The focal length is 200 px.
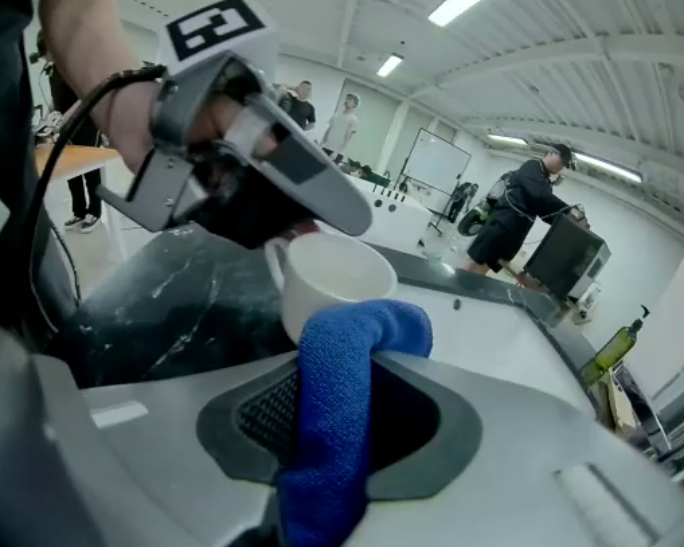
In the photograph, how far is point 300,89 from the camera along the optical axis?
2104 millimetres

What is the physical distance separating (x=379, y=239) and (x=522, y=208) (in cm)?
181.7

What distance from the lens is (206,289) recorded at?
0.589 ft

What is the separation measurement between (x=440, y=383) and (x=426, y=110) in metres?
5.656

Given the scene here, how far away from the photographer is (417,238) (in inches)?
105.57

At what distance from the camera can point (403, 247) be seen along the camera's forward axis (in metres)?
2.769

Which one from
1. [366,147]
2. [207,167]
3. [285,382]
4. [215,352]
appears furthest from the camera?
[366,147]

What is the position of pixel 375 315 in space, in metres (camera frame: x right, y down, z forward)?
(0.018, 0.022, 0.107)

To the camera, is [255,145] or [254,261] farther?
[254,261]

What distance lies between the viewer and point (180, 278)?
0.576ft

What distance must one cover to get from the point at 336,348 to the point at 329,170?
94 mm

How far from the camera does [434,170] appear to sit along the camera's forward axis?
10.541 feet

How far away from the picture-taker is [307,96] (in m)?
2.189

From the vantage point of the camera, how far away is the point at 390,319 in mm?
109

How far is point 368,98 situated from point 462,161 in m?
2.677

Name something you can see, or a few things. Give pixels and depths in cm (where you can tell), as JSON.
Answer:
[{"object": "mug", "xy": [335, 278]}, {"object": "green bottle", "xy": [614, 346]}, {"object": "cloth", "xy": [335, 429], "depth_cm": 7.9}]

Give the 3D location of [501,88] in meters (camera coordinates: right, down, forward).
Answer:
(2.464, -2.754, 1.822)

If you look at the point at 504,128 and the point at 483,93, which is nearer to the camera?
the point at 483,93
